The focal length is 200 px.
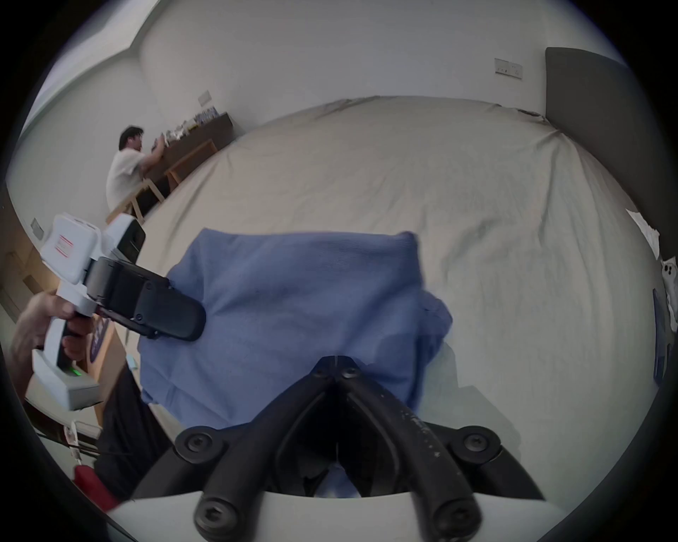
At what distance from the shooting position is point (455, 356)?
0.12 m

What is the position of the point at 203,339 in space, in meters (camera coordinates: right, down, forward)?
(-0.136, 0.068, 0.165)

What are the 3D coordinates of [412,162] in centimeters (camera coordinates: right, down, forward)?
(12.4, -18.5, 29.1)

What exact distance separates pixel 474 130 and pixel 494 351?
0.55 meters

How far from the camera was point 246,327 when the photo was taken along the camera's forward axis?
0.514ft

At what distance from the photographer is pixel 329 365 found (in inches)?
3.72

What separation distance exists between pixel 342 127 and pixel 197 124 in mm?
1490

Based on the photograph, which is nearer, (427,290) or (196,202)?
(427,290)

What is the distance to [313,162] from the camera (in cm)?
38.1

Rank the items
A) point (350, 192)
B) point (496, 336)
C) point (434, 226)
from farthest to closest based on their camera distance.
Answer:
point (350, 192) > point (434, 226) > point (496, 336)

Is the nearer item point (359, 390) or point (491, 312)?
point (359, 390)

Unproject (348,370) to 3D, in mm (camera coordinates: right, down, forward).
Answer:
(4, 46, 86)

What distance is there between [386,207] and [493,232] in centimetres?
13.1

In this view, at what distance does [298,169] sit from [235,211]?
153 millimetres

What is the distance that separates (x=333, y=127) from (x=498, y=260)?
24.76 inches

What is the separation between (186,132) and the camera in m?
1.02

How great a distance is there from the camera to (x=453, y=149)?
11.79 inches

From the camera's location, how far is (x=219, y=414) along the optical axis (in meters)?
0.12

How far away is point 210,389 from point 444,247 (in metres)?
0.26

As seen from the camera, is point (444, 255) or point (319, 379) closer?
point (319, 379)

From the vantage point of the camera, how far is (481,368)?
111mm

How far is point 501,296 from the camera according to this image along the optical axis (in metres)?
0.14

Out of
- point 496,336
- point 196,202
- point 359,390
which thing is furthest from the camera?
point 196,202
